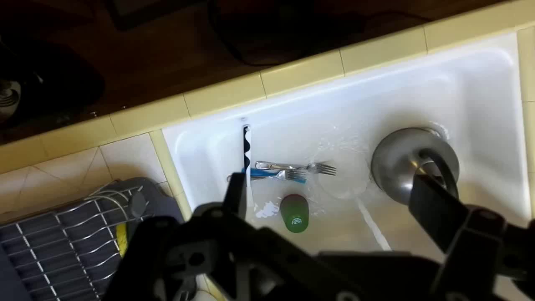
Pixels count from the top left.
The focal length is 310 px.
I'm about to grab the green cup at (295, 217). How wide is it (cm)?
About 7.6 centimeters, judging by the image.

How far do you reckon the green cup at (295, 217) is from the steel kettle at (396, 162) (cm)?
My estimate is 27.9 centimeters.

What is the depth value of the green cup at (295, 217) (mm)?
It's 740 millimeters away.

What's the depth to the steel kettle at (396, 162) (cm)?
Estimated at 74.3 centimeters.

